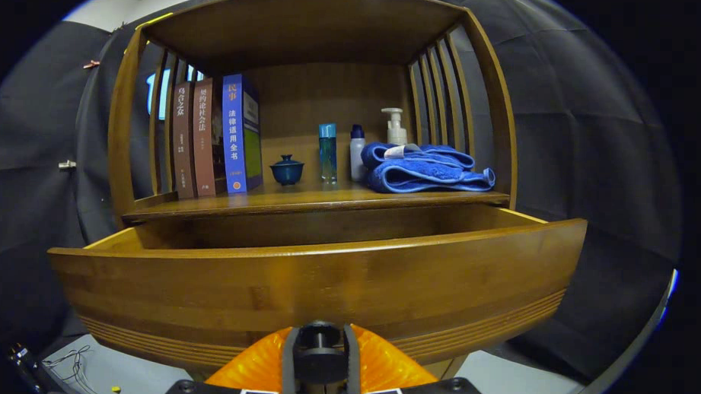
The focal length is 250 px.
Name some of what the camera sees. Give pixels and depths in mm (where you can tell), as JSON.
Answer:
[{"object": "small blue lidded cup", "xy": [287, 169], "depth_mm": 478}, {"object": "countertop", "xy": [304, 200], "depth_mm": 287}, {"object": "white bottle", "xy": [356, 152]}, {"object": "dark round drawer knob", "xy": [320, 348]}, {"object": "folded blue towel", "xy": [425, 167], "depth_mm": 318}, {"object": "pump bottle", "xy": [394, 125], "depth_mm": 520}]

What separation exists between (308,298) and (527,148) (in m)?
0.909

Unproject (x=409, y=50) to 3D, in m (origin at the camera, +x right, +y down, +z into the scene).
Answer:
(0.150, -0.404, 0.483)

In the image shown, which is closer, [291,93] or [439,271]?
[439,271]

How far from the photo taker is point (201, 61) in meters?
0.418

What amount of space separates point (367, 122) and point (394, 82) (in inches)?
6.29

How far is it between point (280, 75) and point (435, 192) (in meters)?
0.506

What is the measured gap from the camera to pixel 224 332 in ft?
0.424

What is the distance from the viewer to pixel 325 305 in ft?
0.455

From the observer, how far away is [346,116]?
1.915 feet

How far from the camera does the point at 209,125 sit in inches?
15.23

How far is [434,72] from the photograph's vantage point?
1.487 ft

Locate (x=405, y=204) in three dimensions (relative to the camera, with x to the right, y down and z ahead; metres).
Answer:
(0.062, 0.008, 0.276)

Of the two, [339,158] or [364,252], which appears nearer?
[364,252]

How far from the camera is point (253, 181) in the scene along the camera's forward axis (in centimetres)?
48.9

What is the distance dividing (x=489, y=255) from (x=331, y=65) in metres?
0.619

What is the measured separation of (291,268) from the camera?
13.4 cm

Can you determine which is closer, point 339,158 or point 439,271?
point 439,271
